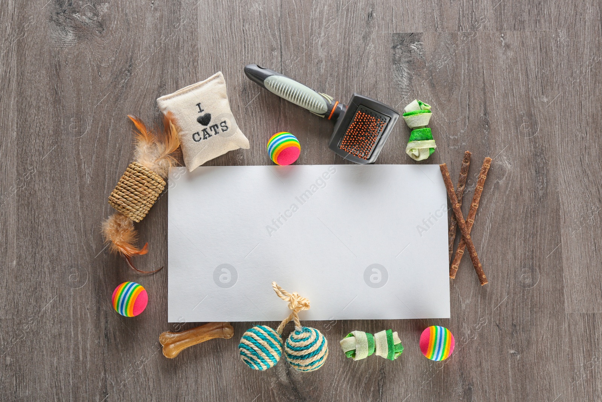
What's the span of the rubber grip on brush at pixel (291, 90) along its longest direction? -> 4.3 inches.
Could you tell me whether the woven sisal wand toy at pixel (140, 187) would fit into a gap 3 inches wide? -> Yes.
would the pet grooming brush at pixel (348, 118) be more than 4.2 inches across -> No.
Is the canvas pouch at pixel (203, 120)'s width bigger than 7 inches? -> No.
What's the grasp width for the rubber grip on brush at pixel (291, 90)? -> 0.9 inches.
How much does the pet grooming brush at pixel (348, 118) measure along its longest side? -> 7.0 inches.
